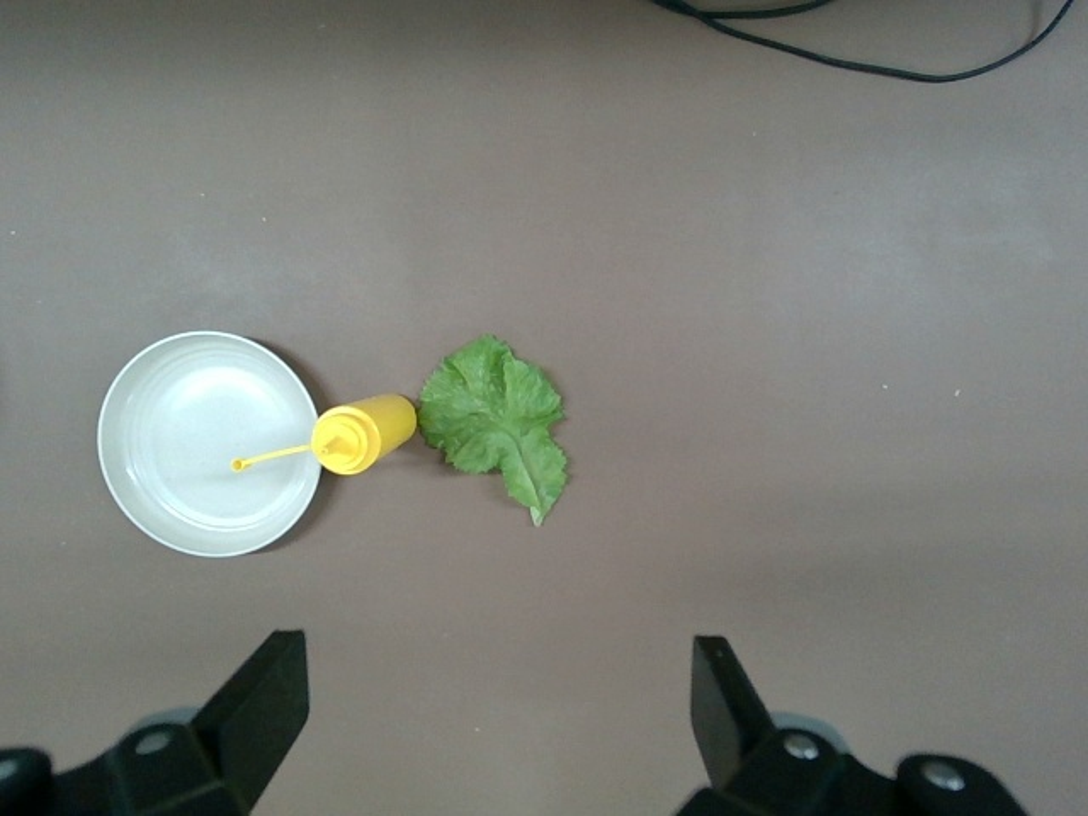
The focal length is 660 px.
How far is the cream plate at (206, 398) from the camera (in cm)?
57.9
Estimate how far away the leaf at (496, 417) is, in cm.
58.2
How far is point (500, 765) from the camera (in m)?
0.617
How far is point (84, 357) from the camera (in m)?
0.589
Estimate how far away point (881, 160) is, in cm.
56.6
